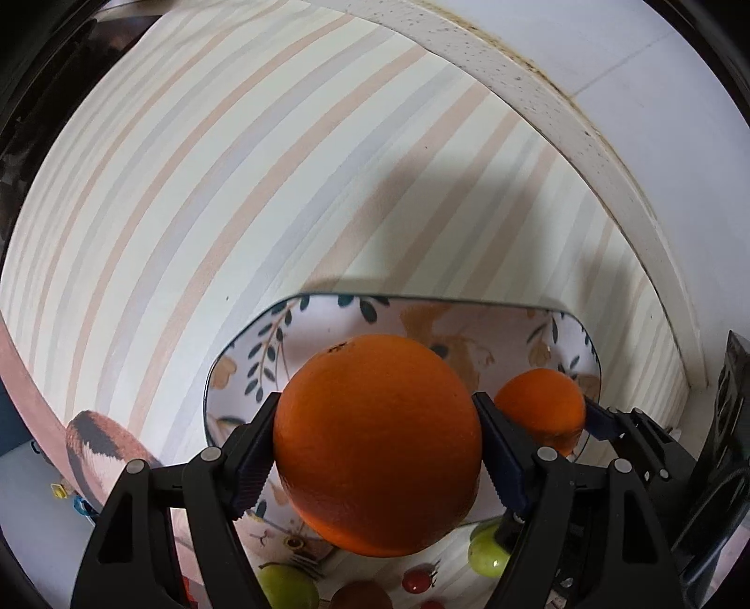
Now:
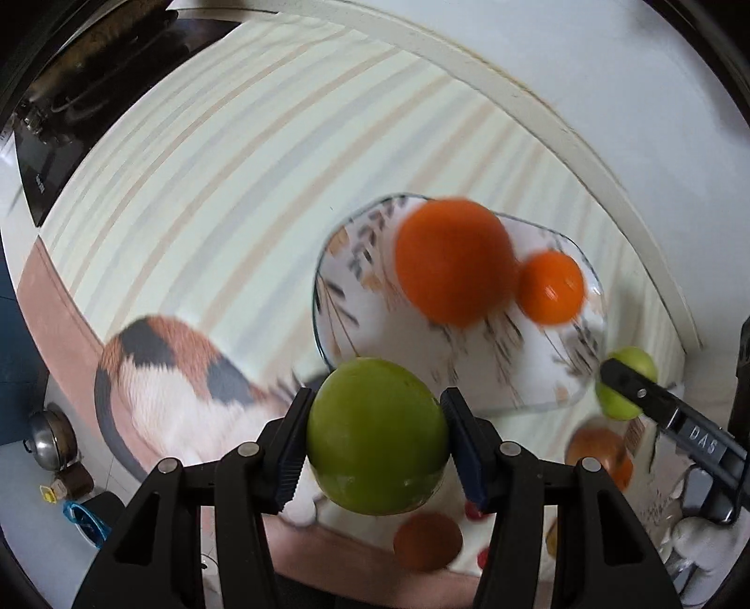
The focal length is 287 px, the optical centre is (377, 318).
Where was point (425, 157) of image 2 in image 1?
[363, 193]
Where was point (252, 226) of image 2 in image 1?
[149, 325]
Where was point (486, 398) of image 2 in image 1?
hidden
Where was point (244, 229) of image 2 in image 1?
[142, 328]
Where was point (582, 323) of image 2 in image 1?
hidden
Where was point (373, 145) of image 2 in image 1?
[284, 185]
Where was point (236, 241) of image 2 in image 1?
[138, 342]
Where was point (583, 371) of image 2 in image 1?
hidden
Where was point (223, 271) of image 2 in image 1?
[133, 375]
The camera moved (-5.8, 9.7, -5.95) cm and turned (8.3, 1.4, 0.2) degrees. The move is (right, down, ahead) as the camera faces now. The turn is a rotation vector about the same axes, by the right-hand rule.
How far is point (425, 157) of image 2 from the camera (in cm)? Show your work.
Match in image 1: (363, 193)
Lens distortion: too large to triangulate
Depth ≈ 23.4 cm
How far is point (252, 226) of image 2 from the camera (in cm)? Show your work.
Match in image 1: (149, 325)
Lens distortion: too large to triangulate
Depth ≈ 20.0 cm
